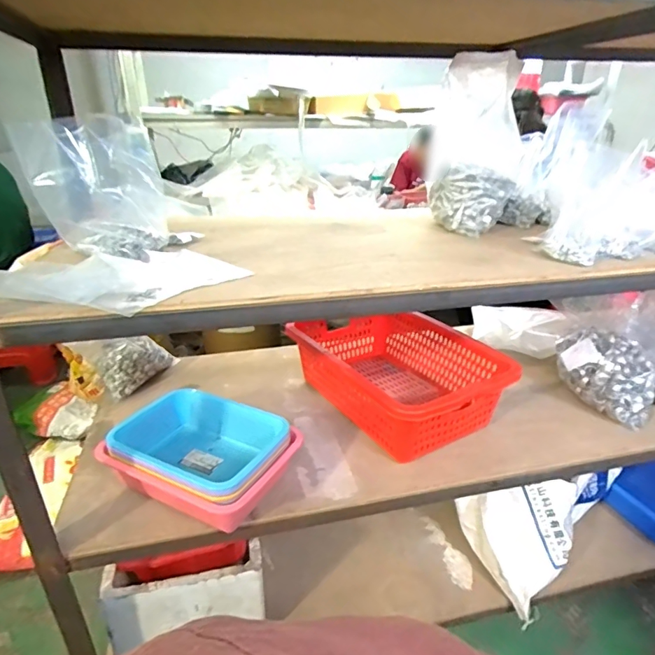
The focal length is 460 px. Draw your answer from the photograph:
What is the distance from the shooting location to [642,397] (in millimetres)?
949

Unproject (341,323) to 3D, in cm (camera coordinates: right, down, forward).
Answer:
(3.7, -1.0, 118.1)

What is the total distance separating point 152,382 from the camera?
109.3 centimetres

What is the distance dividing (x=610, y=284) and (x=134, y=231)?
78.2 centimetres

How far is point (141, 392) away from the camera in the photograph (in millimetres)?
1062

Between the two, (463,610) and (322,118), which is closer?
(463,610)

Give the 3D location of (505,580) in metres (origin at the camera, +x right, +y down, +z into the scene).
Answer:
(0.386, 0.548, 1.000)

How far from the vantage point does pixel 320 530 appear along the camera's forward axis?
1150 millimetres

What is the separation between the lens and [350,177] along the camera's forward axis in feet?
8.085

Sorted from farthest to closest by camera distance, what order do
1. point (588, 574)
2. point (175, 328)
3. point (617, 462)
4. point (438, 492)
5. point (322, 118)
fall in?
point (322, 118), point (588, 574), point (617, 462), point (438, 492), point (175, 328)

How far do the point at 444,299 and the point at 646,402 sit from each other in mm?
622

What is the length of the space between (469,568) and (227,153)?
6.447 ft

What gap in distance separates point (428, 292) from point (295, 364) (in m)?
0.601

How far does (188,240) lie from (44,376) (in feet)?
5.899

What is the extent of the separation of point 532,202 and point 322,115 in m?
1.345

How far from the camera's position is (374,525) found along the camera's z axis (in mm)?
1192

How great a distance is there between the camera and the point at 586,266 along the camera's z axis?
715mm

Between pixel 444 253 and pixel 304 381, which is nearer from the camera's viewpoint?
pixel 444 253

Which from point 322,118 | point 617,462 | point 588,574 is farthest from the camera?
point 322,118

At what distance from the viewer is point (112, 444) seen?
0.738m

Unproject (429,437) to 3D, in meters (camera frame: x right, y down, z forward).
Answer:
(0.186, 0.200, 0.842)

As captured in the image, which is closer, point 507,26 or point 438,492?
point 438,492

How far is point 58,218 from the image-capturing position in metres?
0.772
